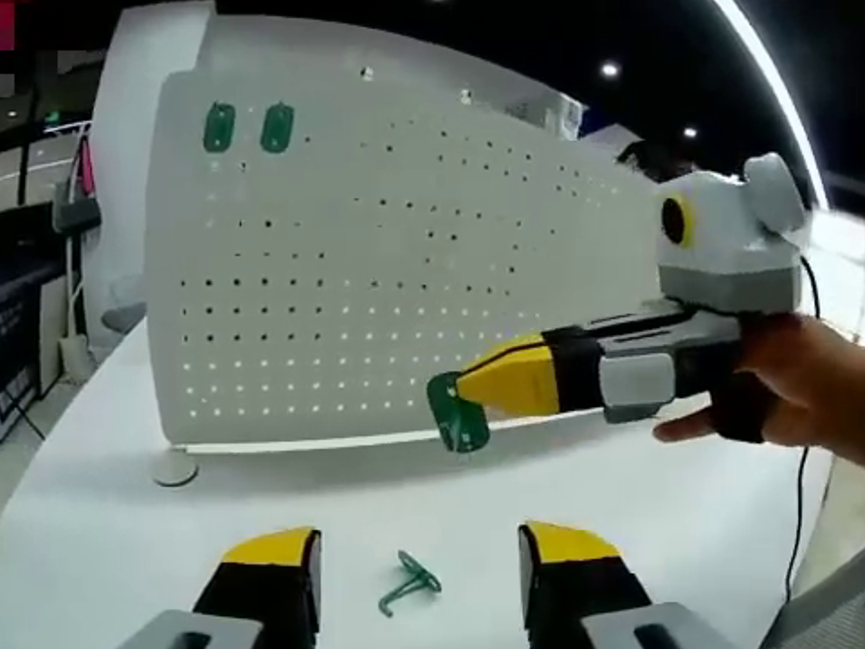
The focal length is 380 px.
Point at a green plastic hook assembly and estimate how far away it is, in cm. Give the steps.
Location: (458, 415)
Edge pixels: (444, 374), (471, 450)
Size in the image = √((471 - 444)² + (450 - 374)²) = 81 px
True size ≈ 4.1 cm
Distance from the camera = focal length × true size / size in the image = 380 × 4.1 / 81 = 19.2 cm
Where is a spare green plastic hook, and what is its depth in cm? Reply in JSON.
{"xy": [415, 581], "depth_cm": 24.3}
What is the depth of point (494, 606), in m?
0.227
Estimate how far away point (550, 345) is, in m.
0.166
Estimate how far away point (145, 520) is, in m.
0.243
